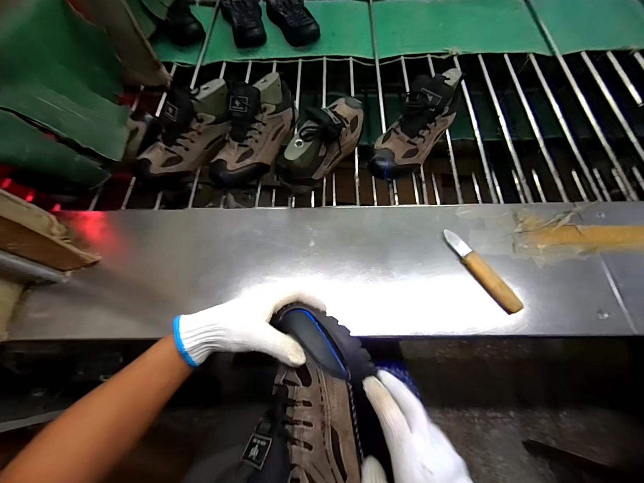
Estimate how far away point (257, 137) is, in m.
0.500
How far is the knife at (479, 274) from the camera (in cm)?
44.9
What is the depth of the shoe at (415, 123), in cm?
53.6
